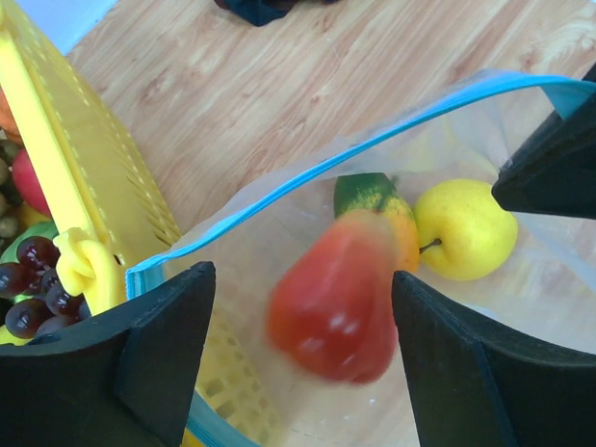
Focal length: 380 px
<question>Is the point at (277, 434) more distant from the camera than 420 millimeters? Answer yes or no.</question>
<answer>No.</answer>
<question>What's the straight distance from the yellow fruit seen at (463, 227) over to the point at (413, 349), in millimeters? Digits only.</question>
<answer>180</answer>
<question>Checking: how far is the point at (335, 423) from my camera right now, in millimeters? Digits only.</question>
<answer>329</answer>
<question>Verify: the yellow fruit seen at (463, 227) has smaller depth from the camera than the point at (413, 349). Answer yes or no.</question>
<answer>No.</answer>
